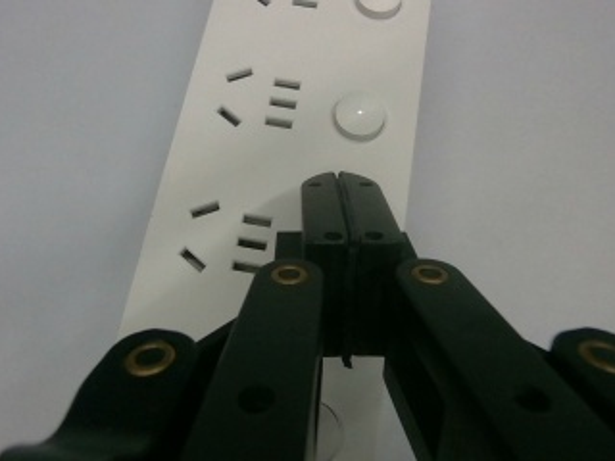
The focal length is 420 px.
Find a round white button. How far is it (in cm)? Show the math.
Location: (358, 114)
Edge pixels: (335, 117), (385, 117)
Apparent size = 385 - 335 = 50 px
Real size ≈ 1.5 cm
Distance from the camera = focal length * real size / apparent size = 420 * 1.5 / 50 = 12.6 cm
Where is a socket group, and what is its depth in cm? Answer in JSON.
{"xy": [231, 235], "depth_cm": 11.5}
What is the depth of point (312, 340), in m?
0.061
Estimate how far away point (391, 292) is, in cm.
7.9
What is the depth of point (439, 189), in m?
0.151
